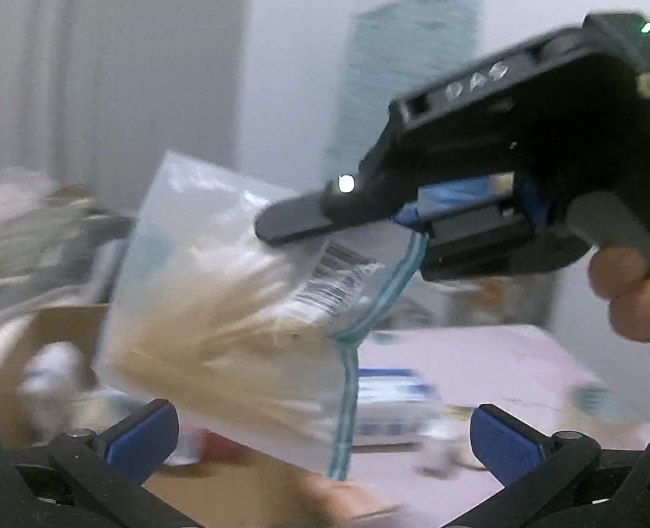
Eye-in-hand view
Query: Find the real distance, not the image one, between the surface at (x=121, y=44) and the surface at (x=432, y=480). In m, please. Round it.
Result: 2.9
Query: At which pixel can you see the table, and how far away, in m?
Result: (x=506, y=361), 0.6m
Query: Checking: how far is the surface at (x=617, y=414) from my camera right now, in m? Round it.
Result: 0.4
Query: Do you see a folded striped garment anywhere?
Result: no
